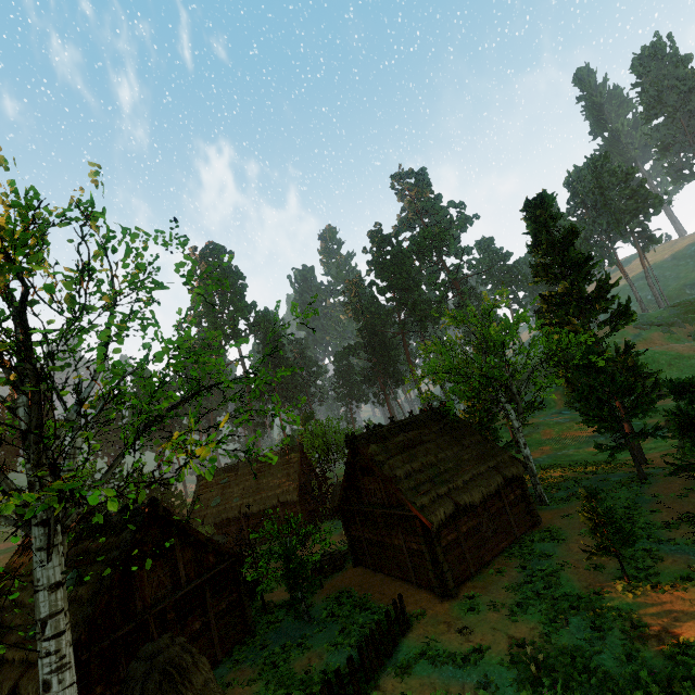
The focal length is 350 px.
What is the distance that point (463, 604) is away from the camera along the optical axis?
49.1 ft

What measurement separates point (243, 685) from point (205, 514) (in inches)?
966

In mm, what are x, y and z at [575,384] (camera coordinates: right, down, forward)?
(19313, 3180, 29500)

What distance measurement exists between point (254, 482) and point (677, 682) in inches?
1326

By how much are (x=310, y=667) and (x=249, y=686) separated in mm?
2381

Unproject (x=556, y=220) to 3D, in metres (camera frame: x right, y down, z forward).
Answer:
(18.84, -11.40, 31.31)

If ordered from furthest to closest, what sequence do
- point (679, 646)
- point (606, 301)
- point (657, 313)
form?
point (657, 313) > point (606, 301) > point (679, 646)

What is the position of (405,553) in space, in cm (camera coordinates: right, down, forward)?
(298, 1056, 1783)

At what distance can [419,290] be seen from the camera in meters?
69.1

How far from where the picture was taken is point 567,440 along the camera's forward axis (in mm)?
40000

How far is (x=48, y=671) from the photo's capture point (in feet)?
25.0

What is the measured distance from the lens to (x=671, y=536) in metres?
15.2

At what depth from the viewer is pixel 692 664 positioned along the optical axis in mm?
9078

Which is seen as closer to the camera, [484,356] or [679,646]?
[679,646]

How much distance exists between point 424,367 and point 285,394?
29.4 meters

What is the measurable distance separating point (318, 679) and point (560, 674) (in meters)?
8.40

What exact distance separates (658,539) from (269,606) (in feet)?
65.1

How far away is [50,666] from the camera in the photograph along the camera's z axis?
25.1 feet

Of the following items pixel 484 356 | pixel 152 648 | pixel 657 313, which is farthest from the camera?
pixel 657 313

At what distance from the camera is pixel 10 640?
13.9 meters

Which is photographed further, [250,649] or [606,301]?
[606,301]

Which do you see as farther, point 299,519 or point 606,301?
point 606,301

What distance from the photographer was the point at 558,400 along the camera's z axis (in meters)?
56.6
